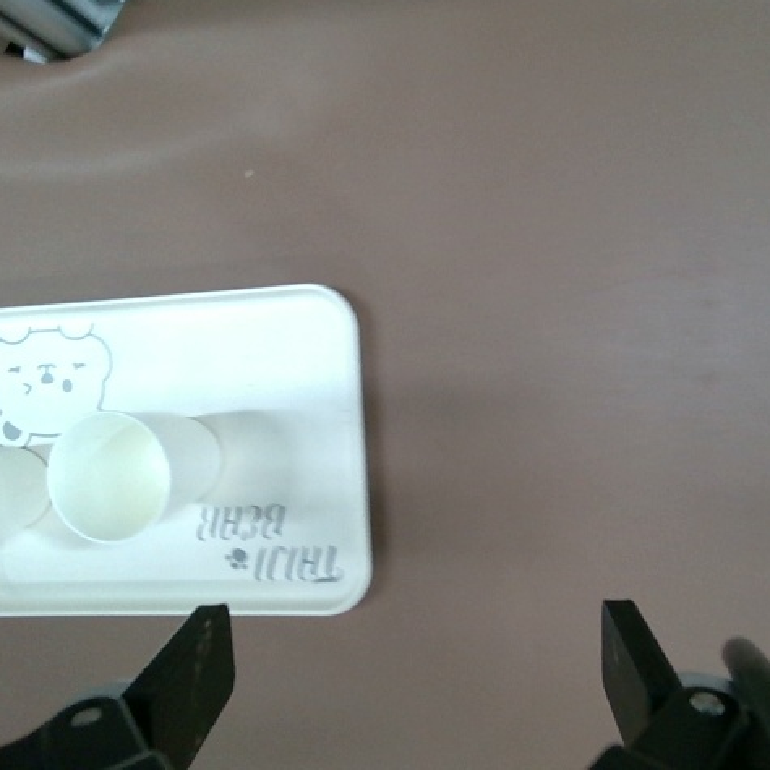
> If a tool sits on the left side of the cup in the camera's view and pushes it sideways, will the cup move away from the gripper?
no
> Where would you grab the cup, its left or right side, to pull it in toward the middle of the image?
right
